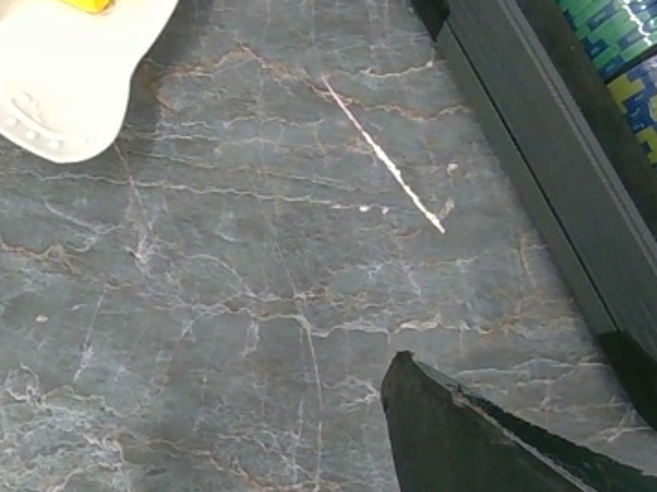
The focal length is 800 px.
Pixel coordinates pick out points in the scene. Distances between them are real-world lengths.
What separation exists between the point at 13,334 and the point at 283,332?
0.088m

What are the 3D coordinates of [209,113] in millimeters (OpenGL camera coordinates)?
(-42, 46, -278)

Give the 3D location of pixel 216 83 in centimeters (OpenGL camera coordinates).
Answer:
(-4.0, 5.7, -28.2)

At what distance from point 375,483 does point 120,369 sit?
0.292ft

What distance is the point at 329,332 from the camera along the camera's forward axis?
0.267m

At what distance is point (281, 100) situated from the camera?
0.285 metres

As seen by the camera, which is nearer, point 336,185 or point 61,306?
point 61,306

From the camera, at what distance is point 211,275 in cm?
26.4

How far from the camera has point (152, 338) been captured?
25.4 centimetres

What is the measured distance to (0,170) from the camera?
0.258 metres

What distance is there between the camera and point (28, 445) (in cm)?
23.7

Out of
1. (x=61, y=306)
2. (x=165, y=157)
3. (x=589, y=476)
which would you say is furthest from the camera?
(x=165, y=157)

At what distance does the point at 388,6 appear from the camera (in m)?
0.303

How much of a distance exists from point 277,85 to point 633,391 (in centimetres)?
15.2

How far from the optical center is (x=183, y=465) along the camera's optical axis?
24.6 cm

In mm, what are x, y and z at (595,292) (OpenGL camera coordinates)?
(80, -15, -267)

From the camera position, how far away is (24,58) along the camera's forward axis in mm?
260

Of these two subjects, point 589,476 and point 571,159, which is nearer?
point 589,476

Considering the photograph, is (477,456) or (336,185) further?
(336,185)

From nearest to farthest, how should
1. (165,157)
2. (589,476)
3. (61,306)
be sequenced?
1. (589,476)
2. (61,306)
3. (165,157)

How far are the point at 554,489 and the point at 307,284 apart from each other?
0.182 meters

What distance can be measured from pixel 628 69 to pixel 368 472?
141 millimetres

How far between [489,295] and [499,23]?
87 mm
